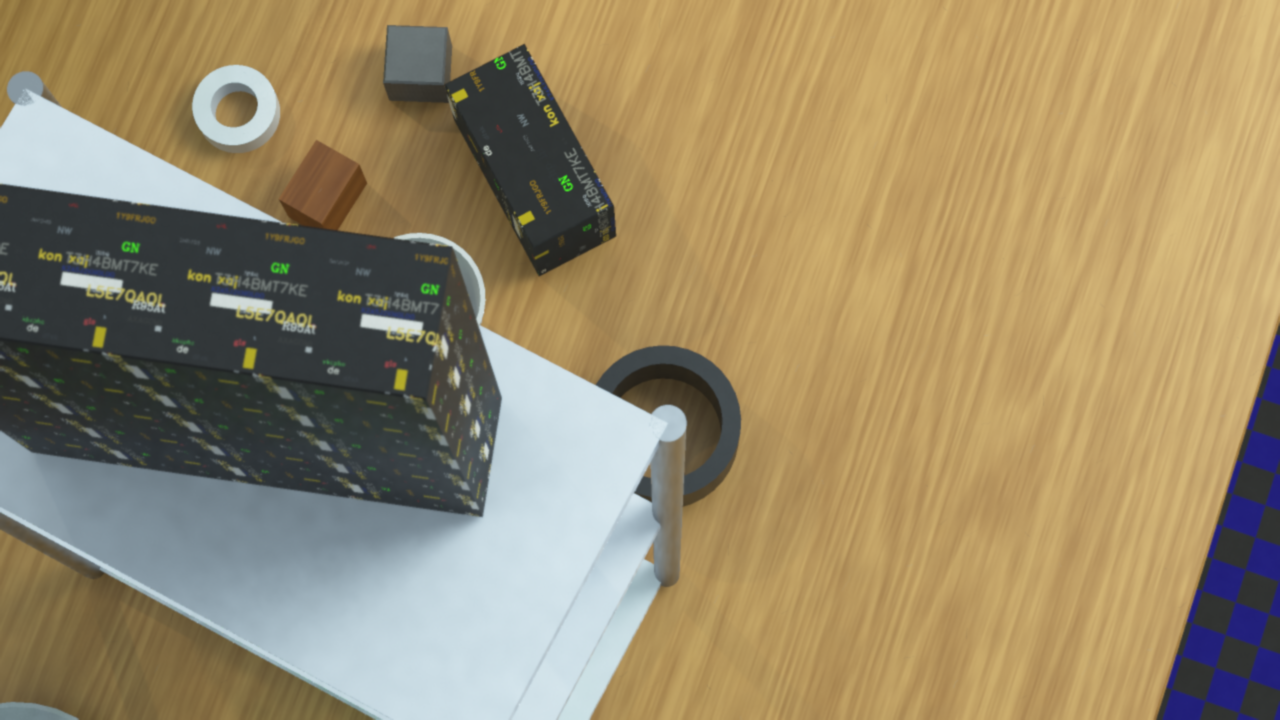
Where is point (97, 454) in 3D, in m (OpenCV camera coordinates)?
(-0.236, 0.041, 1.085)

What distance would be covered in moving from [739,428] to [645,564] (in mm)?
108

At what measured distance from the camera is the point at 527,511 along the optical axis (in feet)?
3.618

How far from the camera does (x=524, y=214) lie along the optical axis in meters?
1.603

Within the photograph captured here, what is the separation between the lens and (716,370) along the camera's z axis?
5.283 feet

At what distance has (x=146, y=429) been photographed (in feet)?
3.265

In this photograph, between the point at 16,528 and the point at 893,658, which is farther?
the point at 893,658

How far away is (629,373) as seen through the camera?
161.0 cm

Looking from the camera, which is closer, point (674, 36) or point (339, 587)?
point (339, 587)

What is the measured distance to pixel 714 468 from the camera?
1597 mm

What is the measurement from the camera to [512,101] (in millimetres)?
1619

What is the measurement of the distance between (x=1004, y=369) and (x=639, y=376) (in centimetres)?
24.4

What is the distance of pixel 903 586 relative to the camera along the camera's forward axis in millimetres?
1628

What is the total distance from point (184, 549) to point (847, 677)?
0.627 m

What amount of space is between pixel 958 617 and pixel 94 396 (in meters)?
0.817

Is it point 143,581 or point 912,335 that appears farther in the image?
point 912,335

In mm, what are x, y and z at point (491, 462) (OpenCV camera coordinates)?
(-66, 45, 1105)
